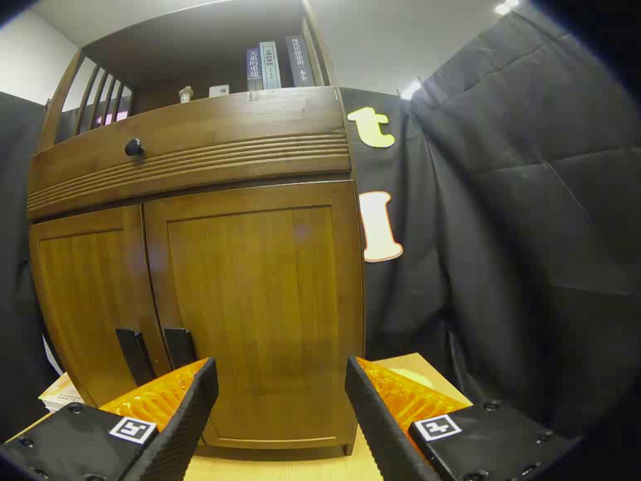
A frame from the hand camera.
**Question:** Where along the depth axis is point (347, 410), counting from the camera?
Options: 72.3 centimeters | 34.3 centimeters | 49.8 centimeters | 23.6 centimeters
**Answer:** 34.3 centimeters

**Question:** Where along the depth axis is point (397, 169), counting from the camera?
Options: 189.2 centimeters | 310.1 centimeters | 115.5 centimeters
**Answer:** 115.5 centimeters

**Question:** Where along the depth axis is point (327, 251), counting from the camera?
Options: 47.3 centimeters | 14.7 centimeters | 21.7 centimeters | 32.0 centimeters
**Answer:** 32.0 centimeters

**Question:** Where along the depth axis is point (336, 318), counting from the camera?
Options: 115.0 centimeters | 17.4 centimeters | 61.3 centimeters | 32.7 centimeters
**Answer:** 32.7 centimeters

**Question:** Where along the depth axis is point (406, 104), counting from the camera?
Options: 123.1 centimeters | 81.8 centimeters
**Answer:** 123.1 centimeters

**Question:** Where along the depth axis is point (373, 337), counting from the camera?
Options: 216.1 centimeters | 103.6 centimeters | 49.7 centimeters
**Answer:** 103.6 centimeters

